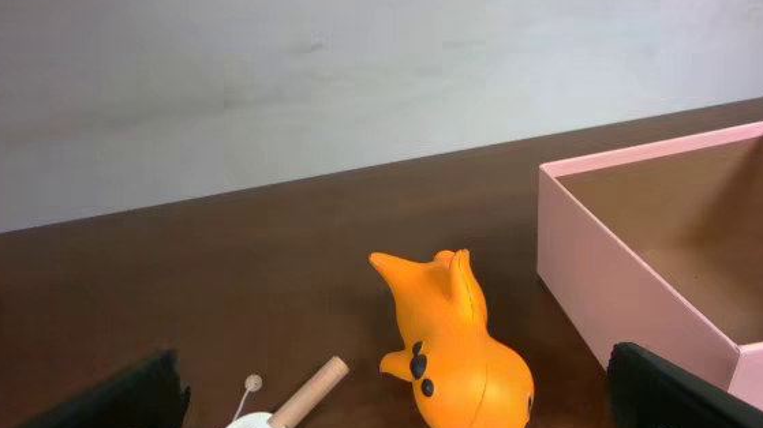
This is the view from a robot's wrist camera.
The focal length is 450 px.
The side-to-side move that centers the gripper on the orange toy is 34 mm to the right.
The forward offset of the orange toy from the gripper's fingertips along the tool axis is 94 mm.
